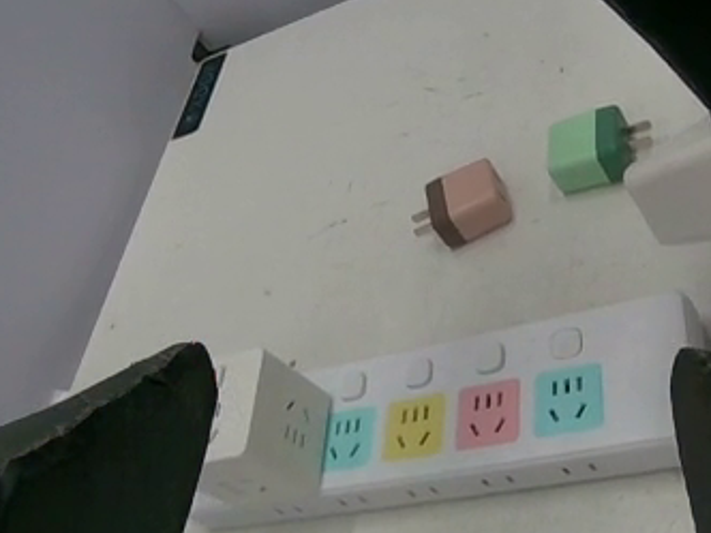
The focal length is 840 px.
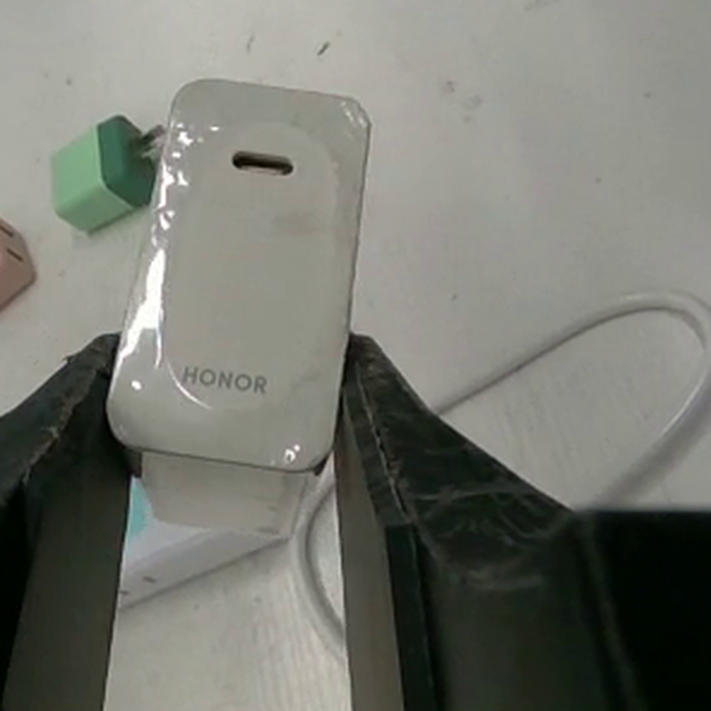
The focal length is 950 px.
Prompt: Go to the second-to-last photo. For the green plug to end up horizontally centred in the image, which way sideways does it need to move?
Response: Left

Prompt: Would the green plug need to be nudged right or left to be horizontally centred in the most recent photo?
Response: Right

